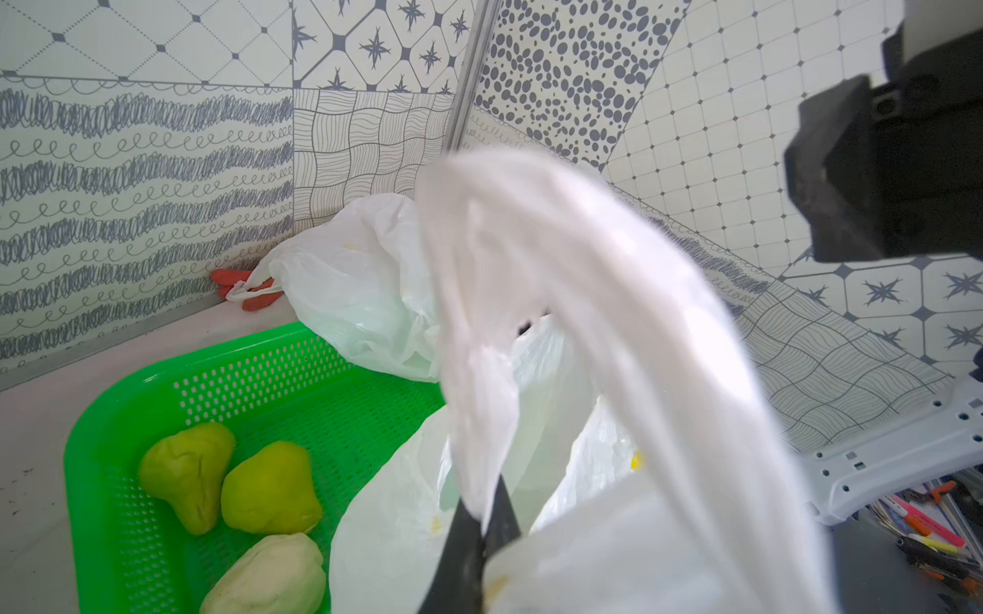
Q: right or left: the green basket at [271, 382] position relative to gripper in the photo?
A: left
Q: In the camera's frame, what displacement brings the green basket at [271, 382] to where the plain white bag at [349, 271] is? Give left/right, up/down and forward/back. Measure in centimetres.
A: right by 7.0 centimetres; up by 12.2 centimetres; forward by 5.0 centimetres
